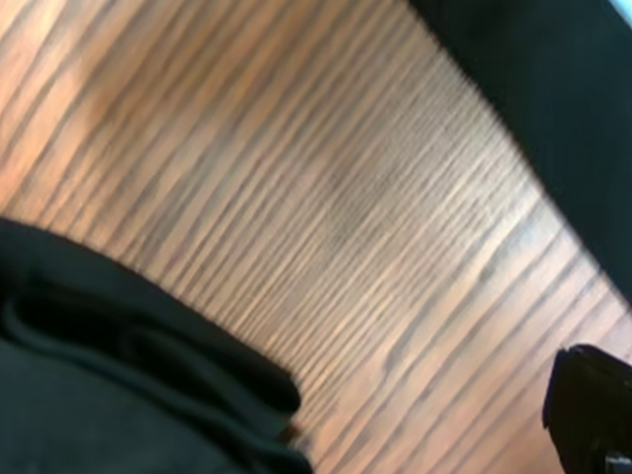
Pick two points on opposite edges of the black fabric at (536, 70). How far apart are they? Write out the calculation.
Physical size ≈ 4.2 cm
Edge pixels: (494, 106), (611, 7)
Size in the image = √((611 − 494)² + (106 − 7)²) = 153 px
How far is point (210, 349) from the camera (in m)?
0.209
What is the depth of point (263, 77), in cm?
18.1
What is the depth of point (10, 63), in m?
0.178
